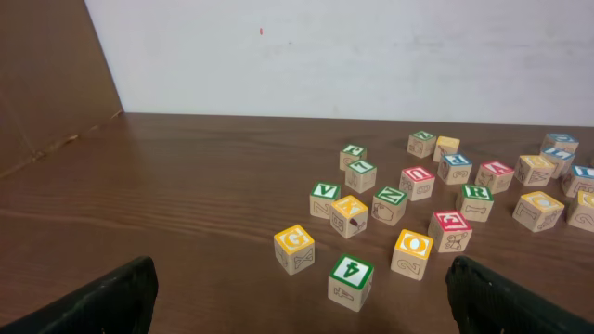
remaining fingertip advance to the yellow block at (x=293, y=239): 15.9 cm.
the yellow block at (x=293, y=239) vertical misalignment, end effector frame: 11.8 cm down.
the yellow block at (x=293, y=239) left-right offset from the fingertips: 0.5 cm left.
